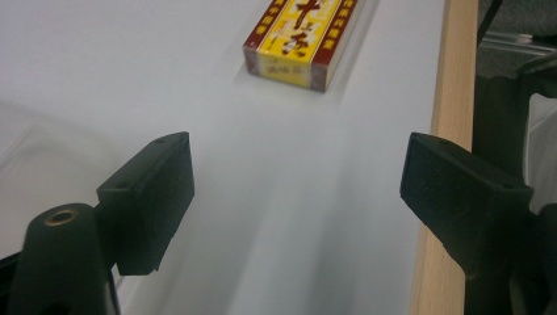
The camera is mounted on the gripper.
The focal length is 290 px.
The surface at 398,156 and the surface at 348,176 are 0.039 m apart.
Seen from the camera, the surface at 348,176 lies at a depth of 0.192 m.
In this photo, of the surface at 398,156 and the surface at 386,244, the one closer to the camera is the surface at 386,244.
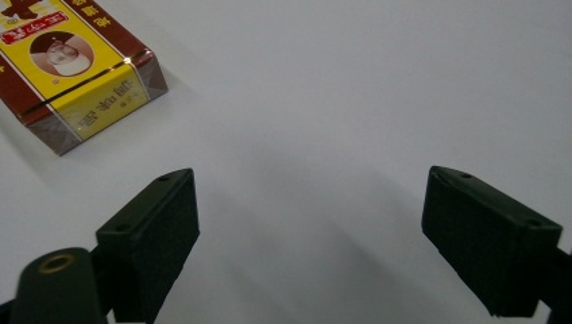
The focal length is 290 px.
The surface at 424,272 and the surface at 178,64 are 0.162 m apart.
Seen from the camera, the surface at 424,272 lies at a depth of 0.125 m.
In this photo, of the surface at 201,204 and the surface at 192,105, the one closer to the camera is the surface at 201,204.
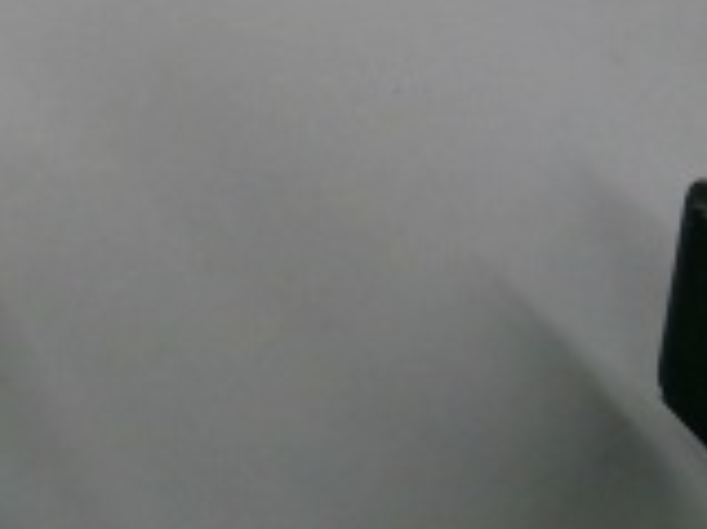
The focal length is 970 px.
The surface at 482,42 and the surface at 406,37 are 0.010 m apart.
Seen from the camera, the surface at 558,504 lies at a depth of 0.114 m.
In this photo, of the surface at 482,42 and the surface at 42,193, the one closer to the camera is the surface at 42,193.
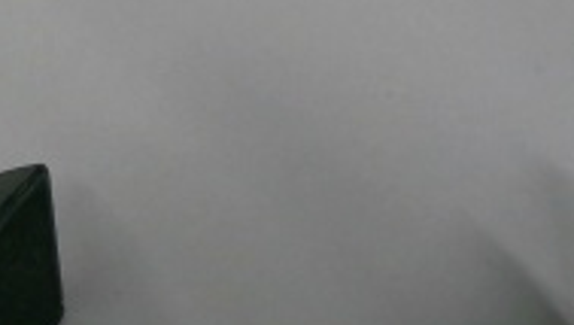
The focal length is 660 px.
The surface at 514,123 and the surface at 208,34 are 0.061 m apart.
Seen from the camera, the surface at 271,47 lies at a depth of 0.126 m.
